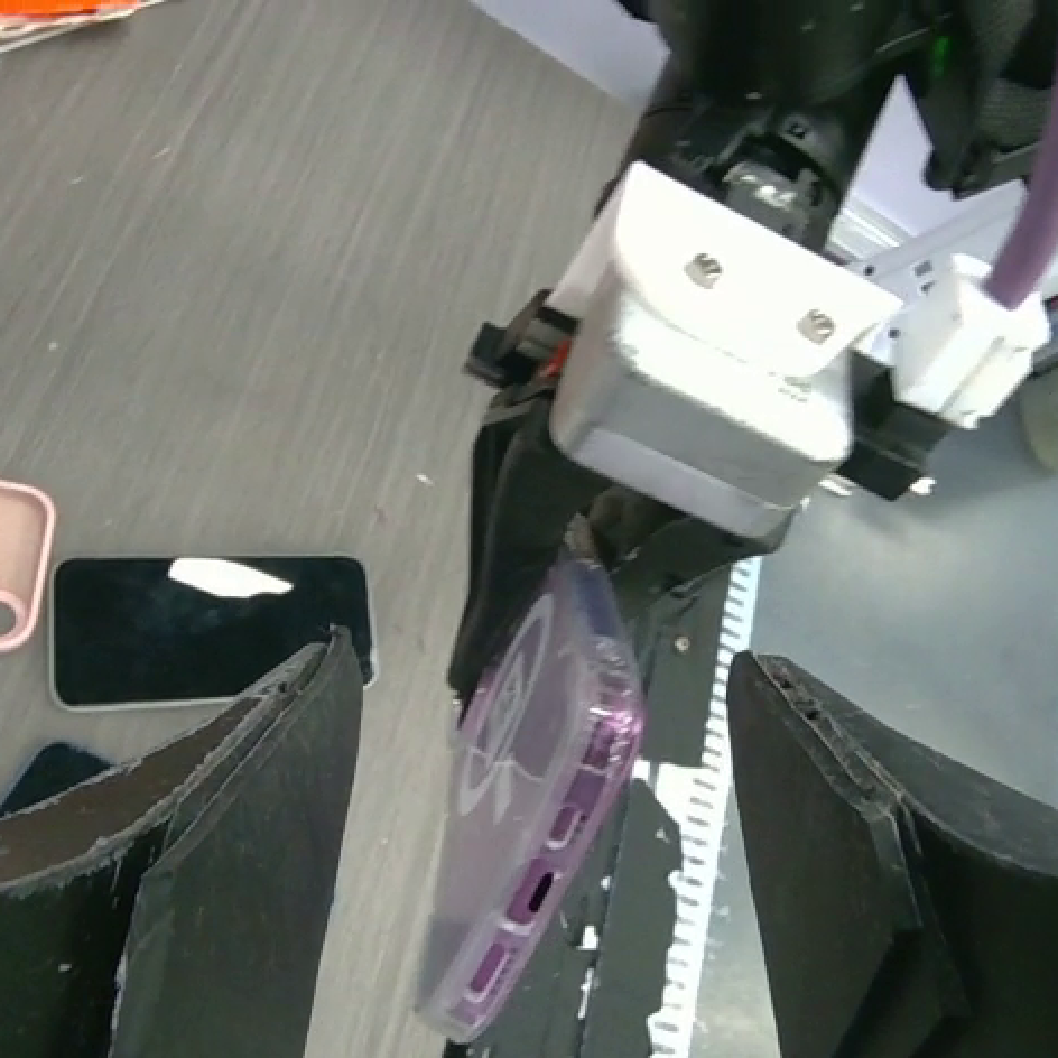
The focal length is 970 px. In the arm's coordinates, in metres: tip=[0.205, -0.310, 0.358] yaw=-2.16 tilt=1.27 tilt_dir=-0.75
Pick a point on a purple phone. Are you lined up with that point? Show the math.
Purple phone: pixel (516, 805)
Spot straight below the gripper: (196, 822)
Offset right in the picture ~ 0.015 m
Offset up in the picture ~ -0.017 m
Picture right, in the arm's axes = (cos(yaw), sin(yaw)) = (cos(-2.16), sin(-2.16)) = (-0.556, -0.831)
Picture up, in the arm's axes = (-sin(yaw), cos(yaw)) = (0.831, -0.556)
Move = offset right * picture right + offset up * picture up = 0.015 * (-0.556, -0.831) + (-0.017) * (0.831, -0.556) = (-0.022, -0.003) m
Goal = tip + move = (0.205, -0.310) + (-0.022, -0.003) = (0.183, -0.313) m
Distance to move = sqrt((-0.022)**2 + (-0.003)**2) = 0.022 m
Lined up (within 0.02 m)? 0.022 >= 0.02, so no
